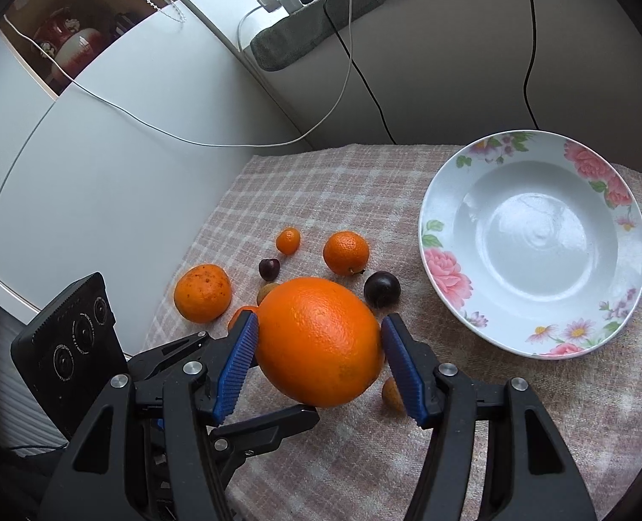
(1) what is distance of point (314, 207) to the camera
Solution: Point (314, 207) sits about 29.8 cm away.
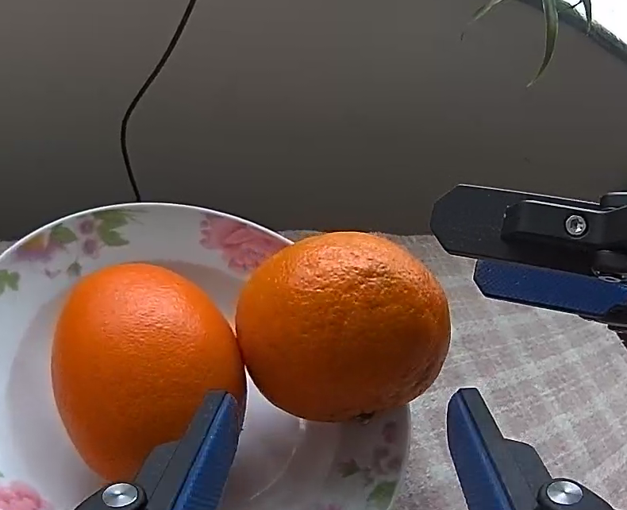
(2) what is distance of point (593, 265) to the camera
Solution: Point (593, 265) sits about 10.3 cm away.
